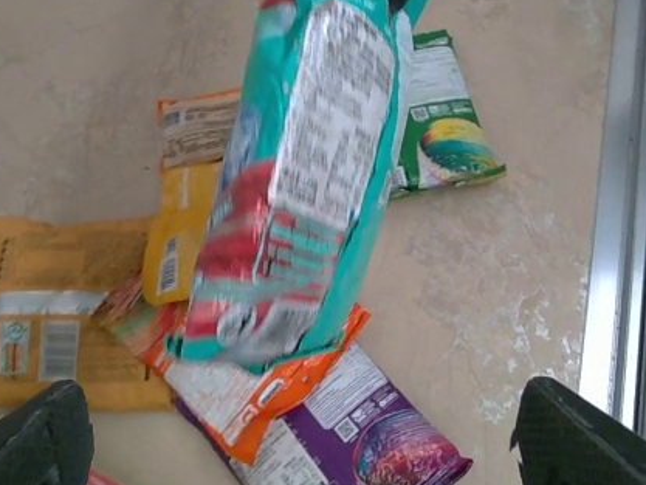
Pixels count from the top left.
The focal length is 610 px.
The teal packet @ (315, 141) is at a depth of 164 millimetres.
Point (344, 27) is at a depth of 162 millimetres.
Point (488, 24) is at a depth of 539 millimetres.
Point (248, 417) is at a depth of 412 millimetres.
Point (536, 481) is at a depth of 89 millimetres.
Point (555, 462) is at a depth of 83 millimetres.
